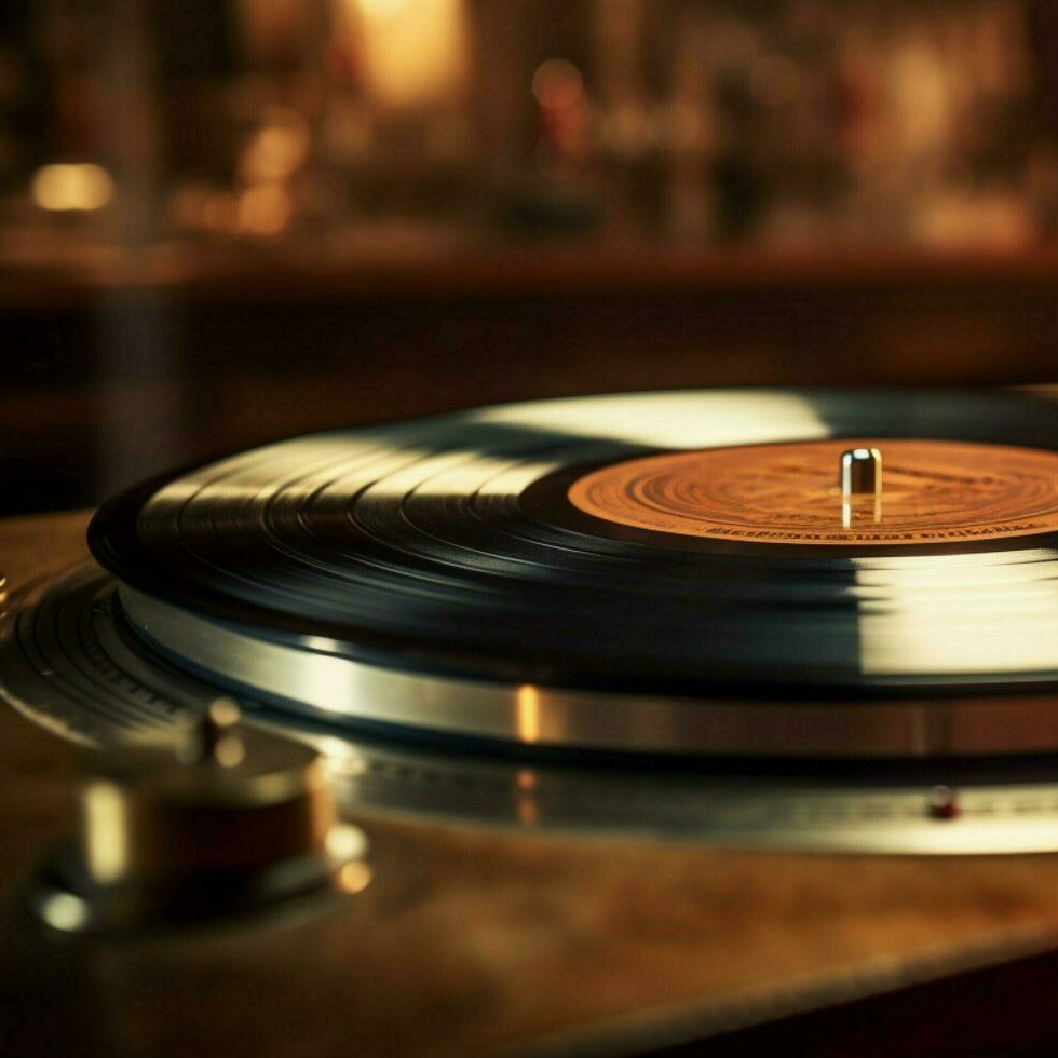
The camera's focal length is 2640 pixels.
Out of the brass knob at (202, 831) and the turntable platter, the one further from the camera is the turntable platter.
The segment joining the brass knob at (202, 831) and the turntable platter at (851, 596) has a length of 13.6 centimetres.
